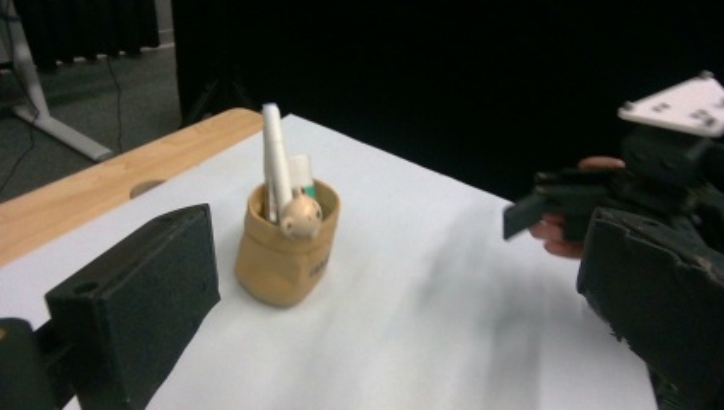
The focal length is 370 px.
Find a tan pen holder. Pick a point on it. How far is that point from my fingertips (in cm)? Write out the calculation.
Where the fingertips would meet: pixel (395, 226), depth ≈ 11.2 cm
Tan pen holder: pixel (280, 269), depth ≈ 27.5 cm
Forward = object depth - fingertip depth = 27.5 - 11.2 = 16.3 cm
Right of the fingertips ≈ -7.0 cm
Down from the fingertips ≈ 4.1 cm
Total distance = √(forward² + right² + down²) = √(16.3² + (-7.0)² + 4.1²) = 18.2 cm
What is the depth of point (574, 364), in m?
0.32
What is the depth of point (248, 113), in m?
0.59
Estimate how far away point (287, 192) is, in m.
0.26
